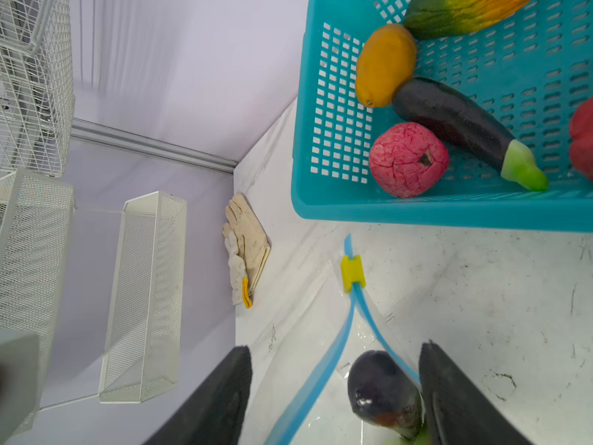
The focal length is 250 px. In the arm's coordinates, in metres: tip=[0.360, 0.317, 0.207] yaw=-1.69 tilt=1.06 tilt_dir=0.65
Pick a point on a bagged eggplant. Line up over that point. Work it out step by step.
Bagged eggplant: pixel (382, 388)
Where the gripper would land: (504, 308)
Gap right in the image ~ -0.026 m
Gap up in the image ~ -0.032 m
Image right, in the arm's axes = (cos(yaw), sin(yaw)) = (cos(-1.69), sin(-1.69)) = (-0.119, -0.993)
Image up, in the arm's axes = (-sin(yaw), cos(yaw)) = (0.993, -0.119)
Move = gap right * image right + gap up * image up = -0.026 * (-0.119, -0.993) + (-0.032) * (0.993, -0.119) = (-0.029, 0.030) m
New position = tip + move = (0.360, 0.317) + (-0.029, 0.030) = (0.331, 0.347) m
Length of the move = sqrt((-0.029)**2 + 0.030**2) = 0.042 m
Lined up to begin with (within 0.02 m)? 0.042 >= 0.02, so no
